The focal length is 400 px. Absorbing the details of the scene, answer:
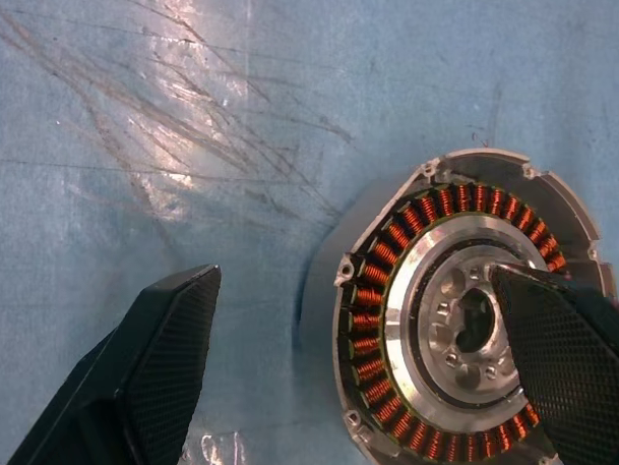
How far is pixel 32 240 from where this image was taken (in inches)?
3.96

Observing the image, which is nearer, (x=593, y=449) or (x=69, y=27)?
(x=593, y=449)

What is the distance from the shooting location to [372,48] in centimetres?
13.6

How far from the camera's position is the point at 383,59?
0.452 ft

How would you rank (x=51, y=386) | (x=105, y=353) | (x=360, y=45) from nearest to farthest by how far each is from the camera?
(x=105, y=353) → (x=51, y=386) → (x=360, y=45)

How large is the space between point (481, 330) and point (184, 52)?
117 millimetres

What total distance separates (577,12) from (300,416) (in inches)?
7.82

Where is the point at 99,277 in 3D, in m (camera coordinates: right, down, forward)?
(-0.055, 0.012, 0.106)

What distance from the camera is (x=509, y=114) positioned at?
15.7 centimetres

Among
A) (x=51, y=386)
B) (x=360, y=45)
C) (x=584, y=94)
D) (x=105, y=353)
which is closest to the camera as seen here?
(x=105, y=353)

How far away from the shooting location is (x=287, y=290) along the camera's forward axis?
0.124m

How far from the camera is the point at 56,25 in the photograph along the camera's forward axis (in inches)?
4.09

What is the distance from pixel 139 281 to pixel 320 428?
72 millimetres

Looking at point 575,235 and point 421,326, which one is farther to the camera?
point 575,235

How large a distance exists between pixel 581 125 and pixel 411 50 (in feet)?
0.292

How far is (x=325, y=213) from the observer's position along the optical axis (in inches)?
5.07

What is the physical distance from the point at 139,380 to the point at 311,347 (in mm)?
68

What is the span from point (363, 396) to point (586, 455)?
50mm

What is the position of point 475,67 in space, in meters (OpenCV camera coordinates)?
(0.063, -0.063, 0.152)

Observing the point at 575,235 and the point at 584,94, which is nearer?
the point at 575,235

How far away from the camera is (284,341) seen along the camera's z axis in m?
0.123

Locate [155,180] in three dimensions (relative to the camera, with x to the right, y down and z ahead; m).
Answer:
(-0.043, -0.014, 0.112)

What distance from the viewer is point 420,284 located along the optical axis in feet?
0.361
